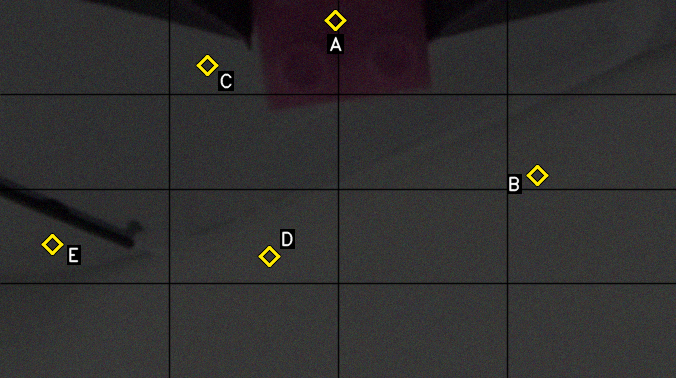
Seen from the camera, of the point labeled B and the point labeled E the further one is the point labeled E.
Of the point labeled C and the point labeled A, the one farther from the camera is the point labeled C.
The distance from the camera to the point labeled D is 615 mm.
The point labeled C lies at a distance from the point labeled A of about 352 mm.
